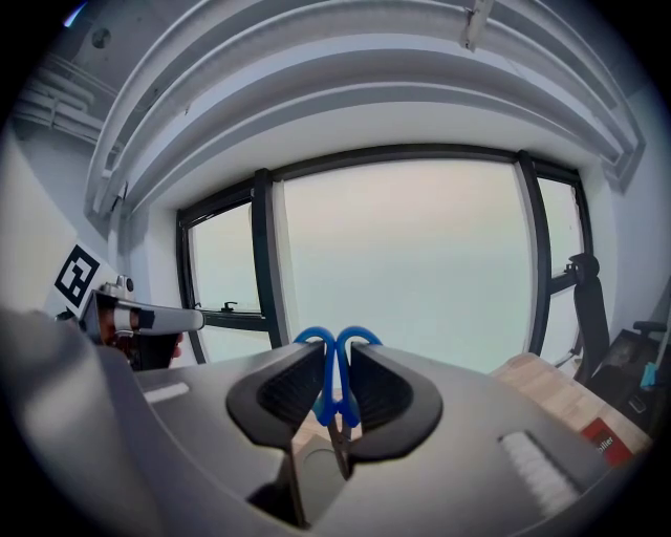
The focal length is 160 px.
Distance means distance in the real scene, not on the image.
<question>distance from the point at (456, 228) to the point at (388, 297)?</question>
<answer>about 528 mm</answer>
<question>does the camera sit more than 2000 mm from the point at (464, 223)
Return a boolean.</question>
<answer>false</answer>
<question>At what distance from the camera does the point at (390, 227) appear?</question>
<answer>about 786 mm</answer>
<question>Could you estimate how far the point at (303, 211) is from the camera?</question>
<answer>about 865 mm</answer>
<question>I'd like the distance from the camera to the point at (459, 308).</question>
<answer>about 731 mm</answer>
